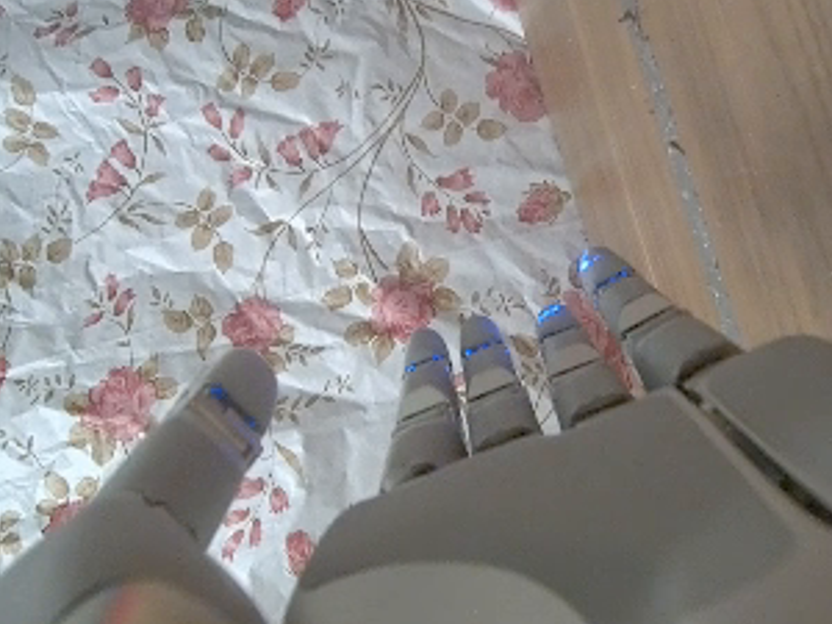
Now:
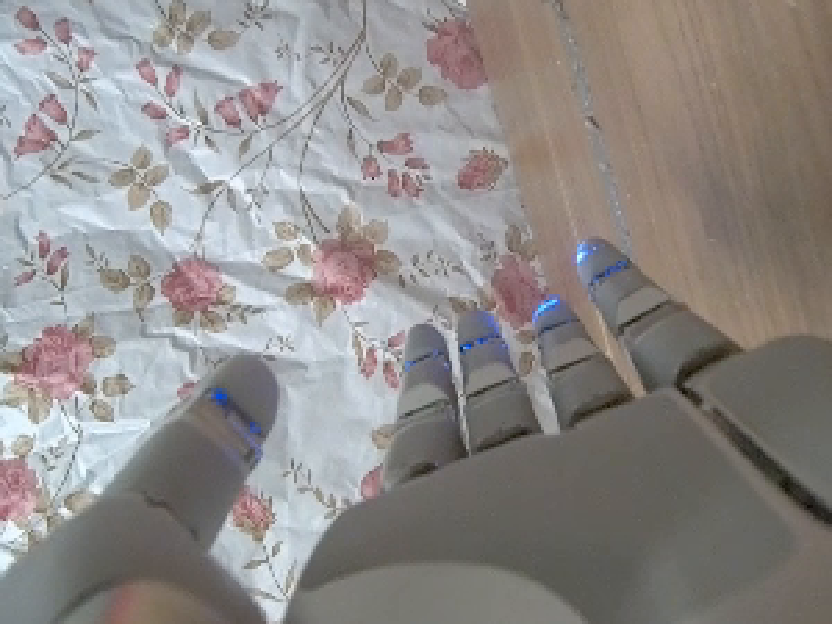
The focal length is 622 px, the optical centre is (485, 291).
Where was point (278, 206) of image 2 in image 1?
[338, 244]
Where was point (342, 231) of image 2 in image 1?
[401, 269]
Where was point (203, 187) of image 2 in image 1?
[265, 226]
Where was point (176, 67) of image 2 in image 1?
[239, 110]
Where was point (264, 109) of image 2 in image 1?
[325, 148]
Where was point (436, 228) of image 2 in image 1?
[497, 265]
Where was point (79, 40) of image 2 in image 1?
[148, 87]
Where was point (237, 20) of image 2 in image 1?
[298, 62]
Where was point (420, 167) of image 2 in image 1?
[480, 202]
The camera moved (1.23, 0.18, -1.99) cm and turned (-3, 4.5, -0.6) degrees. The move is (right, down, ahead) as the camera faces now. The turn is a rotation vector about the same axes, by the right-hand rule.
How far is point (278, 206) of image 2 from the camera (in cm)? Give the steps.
Same point in image 1: (338, 244)
Lens distortion: small
Without the rotation = (338, 244) rotated by (3, -4.5, 0.6) degrees = (285, 208)
Shift in x = 285 - 278 = 7 px, too small to triangulate
Depth by eye ≈ 52.9 cm
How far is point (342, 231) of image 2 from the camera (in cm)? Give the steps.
Same point in image 1: (401, 269)
Lens distortion: small
Without the rotation = (401, 269) rotated by (3, -4.5, 0.6) degrees = (351, 235)
Shift in x = 351 - 342 = 9 px, too small to triangulate
Depth by eye ≈ 53.3 cm
